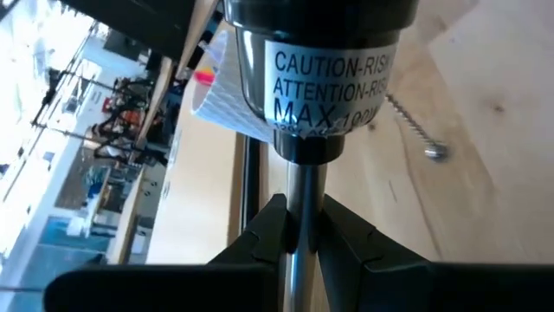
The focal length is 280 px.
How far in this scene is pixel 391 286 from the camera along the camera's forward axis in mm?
49

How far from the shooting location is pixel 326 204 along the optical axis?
0.304ft

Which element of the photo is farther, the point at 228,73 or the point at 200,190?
the point at 200,190

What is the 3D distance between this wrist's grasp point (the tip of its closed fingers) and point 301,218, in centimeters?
2.2

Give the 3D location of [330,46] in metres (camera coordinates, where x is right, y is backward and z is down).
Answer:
(0.011, -0.061, -0.024)

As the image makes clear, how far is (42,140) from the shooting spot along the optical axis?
145.65 inches

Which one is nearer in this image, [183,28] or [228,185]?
[228,185]

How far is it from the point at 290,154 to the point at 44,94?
4977mm

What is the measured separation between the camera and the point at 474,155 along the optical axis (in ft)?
0.591

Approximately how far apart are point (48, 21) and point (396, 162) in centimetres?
533.6

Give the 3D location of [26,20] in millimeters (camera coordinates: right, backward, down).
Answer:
(-3444, -3794, -1882)

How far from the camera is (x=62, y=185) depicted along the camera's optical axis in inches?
147.65

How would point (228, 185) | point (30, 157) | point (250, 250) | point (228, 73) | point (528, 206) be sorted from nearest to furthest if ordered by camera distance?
1. point (250, 250)
2. point (528, 206)
3. point (228, 73)
4. point (228, 185)
5. point (30, 157)

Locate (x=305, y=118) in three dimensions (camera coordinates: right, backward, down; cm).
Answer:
(0.7, -6.9, -1.0)

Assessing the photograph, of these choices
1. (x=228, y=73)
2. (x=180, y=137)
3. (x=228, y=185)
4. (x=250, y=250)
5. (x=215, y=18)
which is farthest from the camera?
(x=215, y=18)

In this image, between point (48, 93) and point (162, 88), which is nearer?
point (162, 88)

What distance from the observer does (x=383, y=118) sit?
0.256 metres

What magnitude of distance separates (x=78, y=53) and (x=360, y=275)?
5174mm

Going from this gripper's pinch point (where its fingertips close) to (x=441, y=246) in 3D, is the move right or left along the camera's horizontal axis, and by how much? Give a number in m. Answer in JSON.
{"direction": "right", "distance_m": 0.096}

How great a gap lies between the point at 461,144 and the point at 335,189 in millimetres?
120

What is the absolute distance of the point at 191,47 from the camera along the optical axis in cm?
220.9

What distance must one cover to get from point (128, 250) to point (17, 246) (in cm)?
258.7

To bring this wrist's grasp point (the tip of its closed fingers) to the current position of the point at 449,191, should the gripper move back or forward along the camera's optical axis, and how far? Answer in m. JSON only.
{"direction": "forward", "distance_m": 0.077}

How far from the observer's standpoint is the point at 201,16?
7.368 ft

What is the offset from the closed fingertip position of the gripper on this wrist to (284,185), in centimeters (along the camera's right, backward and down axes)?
(-0.3, -25.0, 1.5)

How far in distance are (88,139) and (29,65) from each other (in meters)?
1.372

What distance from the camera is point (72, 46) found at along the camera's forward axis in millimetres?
4019
